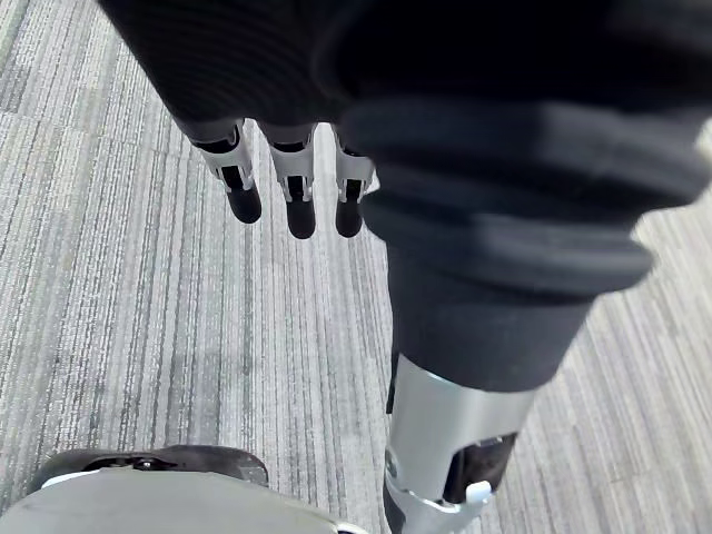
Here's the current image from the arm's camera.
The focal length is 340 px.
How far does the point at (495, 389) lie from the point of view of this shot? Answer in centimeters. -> 6.8
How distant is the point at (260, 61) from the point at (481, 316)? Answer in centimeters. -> 6.3
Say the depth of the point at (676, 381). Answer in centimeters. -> 73.7
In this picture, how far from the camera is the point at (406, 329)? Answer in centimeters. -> 7.2
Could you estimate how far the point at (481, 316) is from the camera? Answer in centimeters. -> 6.2
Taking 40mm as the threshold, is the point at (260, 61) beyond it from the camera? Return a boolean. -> True
